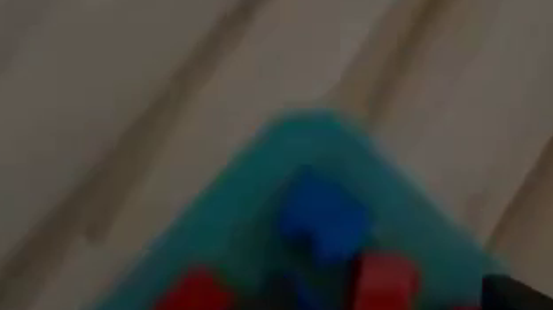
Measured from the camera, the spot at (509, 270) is 23 cm away.
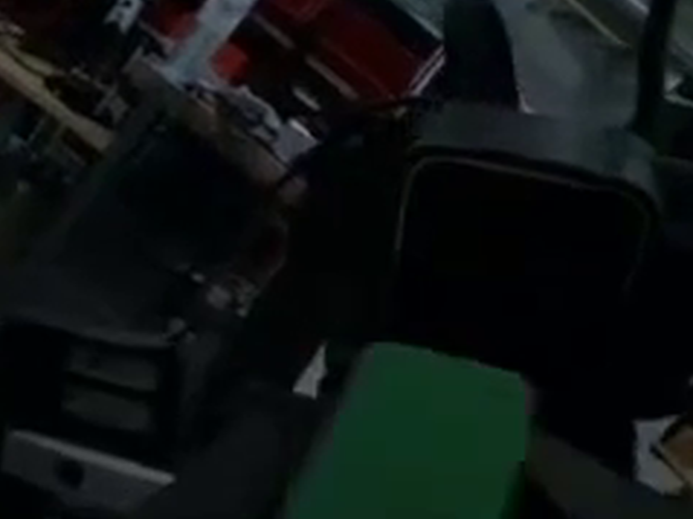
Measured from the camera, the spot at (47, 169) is 383 cm away.
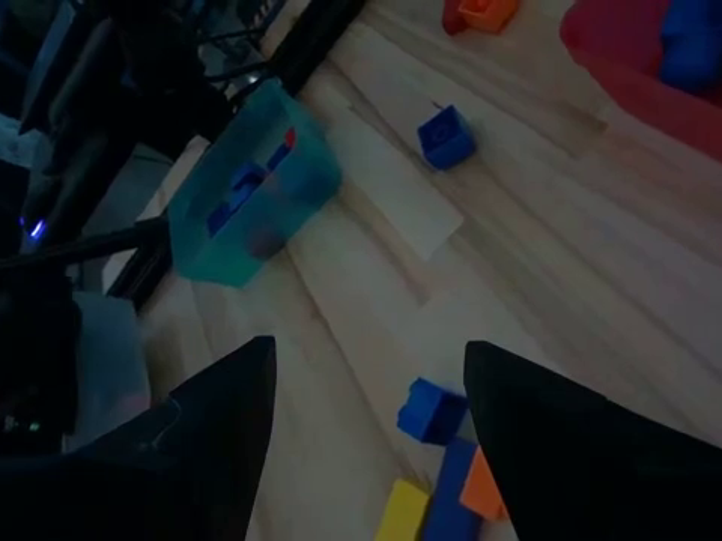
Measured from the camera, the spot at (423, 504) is 28 cm away.
